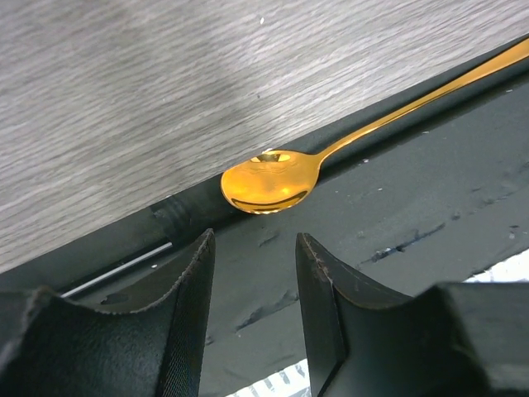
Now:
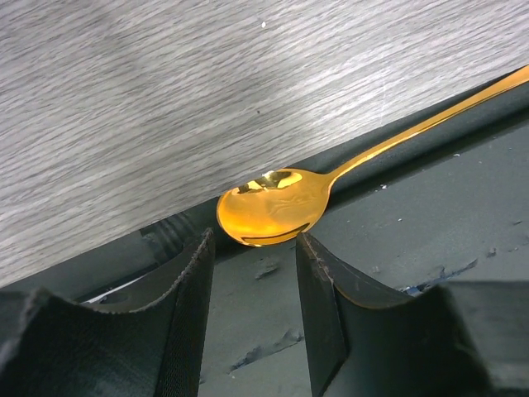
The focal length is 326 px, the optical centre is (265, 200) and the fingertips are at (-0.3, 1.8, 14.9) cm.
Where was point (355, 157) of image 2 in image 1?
[340, 139]
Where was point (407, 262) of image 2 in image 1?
[386, 226]
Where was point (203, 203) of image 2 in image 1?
[211, 178]
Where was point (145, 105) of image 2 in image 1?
[160, 91]
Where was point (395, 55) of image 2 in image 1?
[373, 47]
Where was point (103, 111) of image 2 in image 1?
[120, 97]
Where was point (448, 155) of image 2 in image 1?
[418, 133]
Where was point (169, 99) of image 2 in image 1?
[180, 86]
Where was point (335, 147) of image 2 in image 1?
[323, 127]
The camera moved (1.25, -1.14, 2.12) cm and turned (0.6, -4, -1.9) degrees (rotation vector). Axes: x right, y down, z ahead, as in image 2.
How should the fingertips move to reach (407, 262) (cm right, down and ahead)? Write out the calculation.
Match in image 1: (386, 226)
Lens distortion: small
With the camera's turn undone = (386, 226) rotated by (-0.6, 4, 1.9) degrees = (412, 235)
Parallax in y = 235 − 262 = -27 px
Pixels from centre = 235 − 200 = 35 px
Depth = (focal length × move down − pixels from centre × move ahead) / parallax = (326 × (-1.14) − 35 × 2.12) / (-27) = (-371.64 − 74.2) / (-27) = -445.84 / (-27) = 16.5 cm
Right of the camera = (x − centre x) × depth / focal length = (407 − 265) × 16.5 / 326 = 7.2 cm
Down from the camera = (y − centre y) × depth / focal length = (262 − 200) × 16.5 / 326 = 3.1 cm
Offset = (right, down, depth) − fingertips = (7.2, 3.1, 16.5) − (-0.3, 1.8, 14.9) = (7.5, 1.3, 1.6) cm
Between the fingers? no
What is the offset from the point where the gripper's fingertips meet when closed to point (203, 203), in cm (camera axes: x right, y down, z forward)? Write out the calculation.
Match in image 1: (211, 178)
Lens distortion: small
With the camera's turn undone = (211, 178) rotated by (-0.6, 4, 1.9) degrees = (235, 180)
Parallax in x = 235 − 203 = 32 px
Pixels from centre = 235 − 265 = -30 px
Depth = (focal length × move right − pixels from centre × move ahead) / parallax = (326 × 1.25 − (-30) × 2.12) / 32 = (407.5 − (-63.6)) / 32 = 471.1 / 32 = 14.7 cm
Right of the camera = (x − centre x) × depth / focal length = (203 − 265) × 14.7 / 326 = -2.8 cm
Down from the camera = (y − centre y) × depth / focal length = (203 − 200) × 14.7 / 326 = 0.1 cm
Offset = (right, down, depth) − fingertips = (-2.8, 0.1, 14.7) − (-0.3, 1.8, 14.9) = (-2.5, -1.7, -0.2) cm
Between the fingers? maybe
